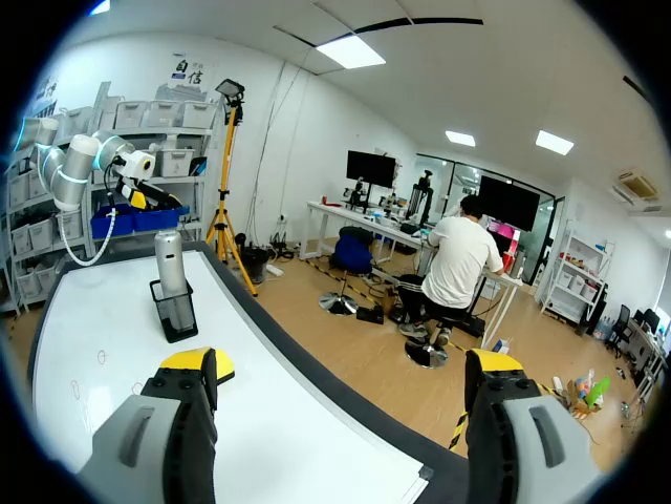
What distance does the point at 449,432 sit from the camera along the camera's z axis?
2.801 ft

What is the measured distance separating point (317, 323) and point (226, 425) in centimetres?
152.7

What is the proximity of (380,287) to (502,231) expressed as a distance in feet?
4.93

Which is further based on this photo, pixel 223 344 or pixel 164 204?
pixel 164 204

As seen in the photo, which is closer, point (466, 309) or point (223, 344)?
point (223, 344)

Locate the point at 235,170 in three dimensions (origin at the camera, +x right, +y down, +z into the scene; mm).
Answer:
(-1245, -1018, 2258)

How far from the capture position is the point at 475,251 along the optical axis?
4.006 feet

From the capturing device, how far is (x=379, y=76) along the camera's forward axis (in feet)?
7.40

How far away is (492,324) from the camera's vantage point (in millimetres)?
1870

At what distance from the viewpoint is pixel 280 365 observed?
0.34m

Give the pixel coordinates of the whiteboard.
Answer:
(262,442)

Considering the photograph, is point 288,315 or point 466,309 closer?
point 466,309

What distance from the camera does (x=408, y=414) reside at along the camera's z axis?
1.00 meters

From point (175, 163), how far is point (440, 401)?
2.66 meters

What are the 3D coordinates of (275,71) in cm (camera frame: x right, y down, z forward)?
(-84.7, -238.2, 201.2)

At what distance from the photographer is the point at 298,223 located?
3.28 metres

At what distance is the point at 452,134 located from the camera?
3634 mm

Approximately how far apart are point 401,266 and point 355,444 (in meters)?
3.47
